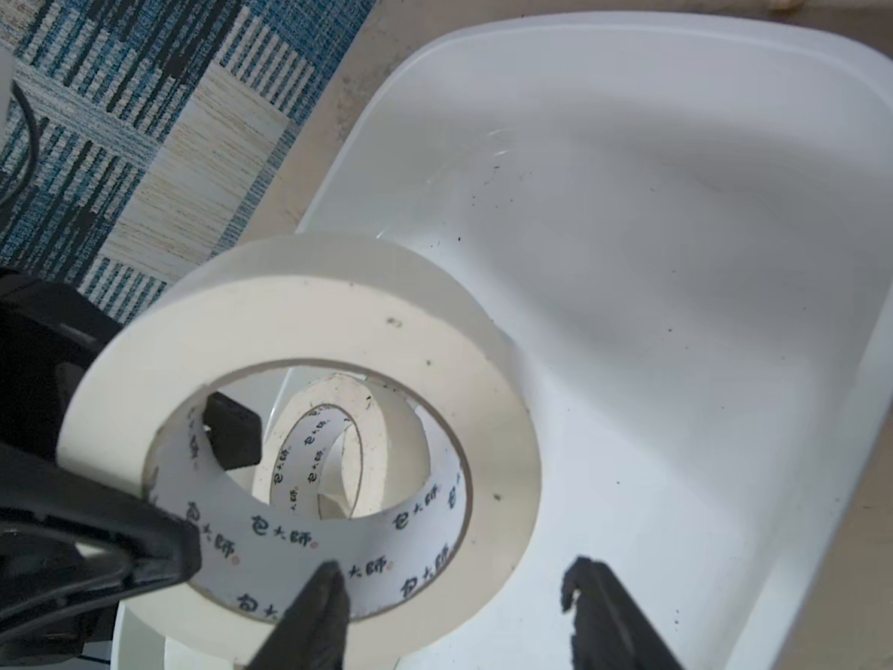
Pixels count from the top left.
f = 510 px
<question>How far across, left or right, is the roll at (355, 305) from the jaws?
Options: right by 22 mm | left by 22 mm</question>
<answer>left by 22 mm</answer>
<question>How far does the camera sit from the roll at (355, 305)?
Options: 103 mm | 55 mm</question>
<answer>103 mm</answer>
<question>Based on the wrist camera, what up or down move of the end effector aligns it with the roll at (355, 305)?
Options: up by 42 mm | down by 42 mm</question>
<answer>up by 42 mm</answer>
